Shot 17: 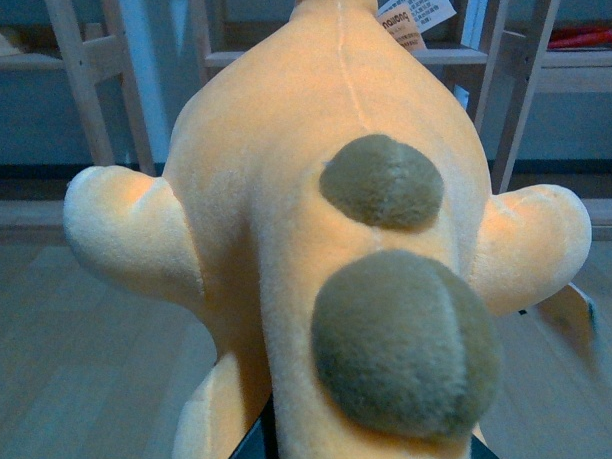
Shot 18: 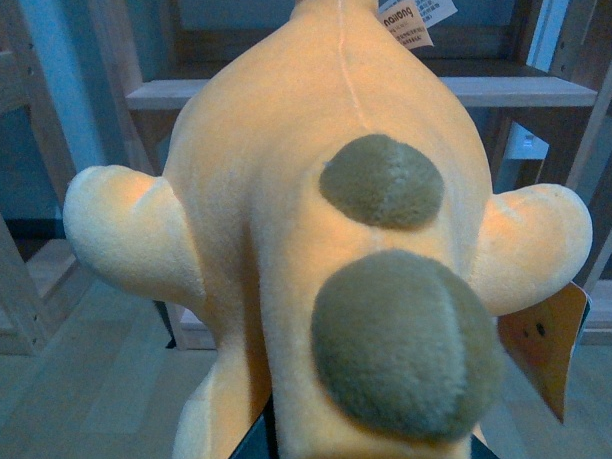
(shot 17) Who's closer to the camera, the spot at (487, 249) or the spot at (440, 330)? the spot at (440, 330)
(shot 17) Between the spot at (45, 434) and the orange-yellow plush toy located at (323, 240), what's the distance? approximately 797 mm
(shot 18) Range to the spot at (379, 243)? approximately 61 mm
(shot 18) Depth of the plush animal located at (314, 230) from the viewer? approximately 64 mm
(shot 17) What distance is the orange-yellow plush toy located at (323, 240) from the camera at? approximately 62 mm
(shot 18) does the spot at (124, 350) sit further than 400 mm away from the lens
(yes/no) yes
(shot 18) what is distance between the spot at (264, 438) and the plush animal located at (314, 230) approximately 35 mm
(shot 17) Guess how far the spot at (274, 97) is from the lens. approximately 103 mm
